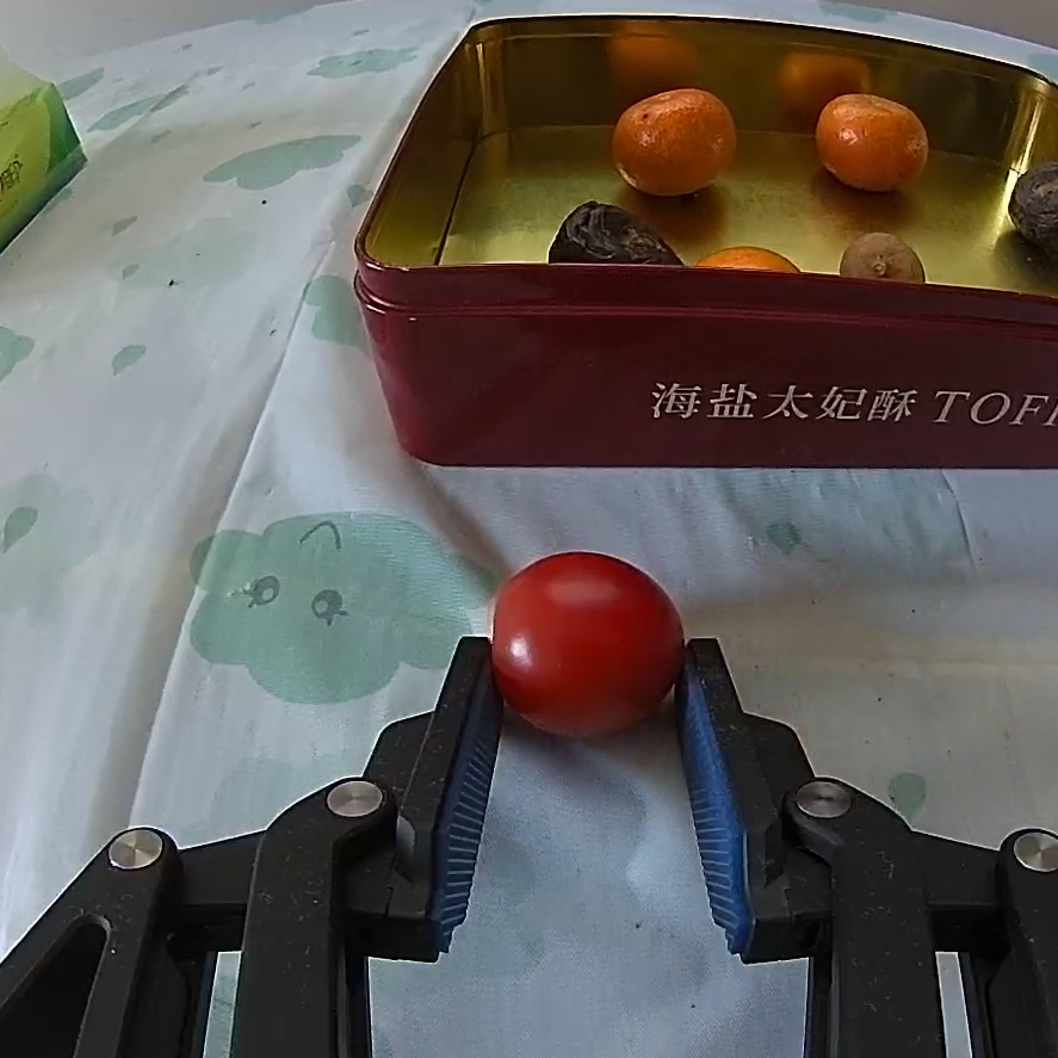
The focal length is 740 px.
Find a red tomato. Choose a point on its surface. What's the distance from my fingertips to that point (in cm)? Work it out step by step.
Where the fingertips would meet: pixel (584, 659), depth ≈ 13.1 cm
Red tomato: pixel (586, 659), depth ≈ 10.6 cm
Ahead = object depth − fingertip depth = 10.6 − 13.1 = -2.5 cm
Right of the fingertips ≈ 0.0 cm
Down from the fingertips ≈ -0.7 cm
Total distance = √(ahead² + right² + down²) = √((-2.5)² + 0.0² + (-0.7)²) = 2.6 cm
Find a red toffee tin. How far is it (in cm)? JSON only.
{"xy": [821, 389], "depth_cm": 14.2}
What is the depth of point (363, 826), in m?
0.071
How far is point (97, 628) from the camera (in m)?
0.134
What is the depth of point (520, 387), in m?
0.145
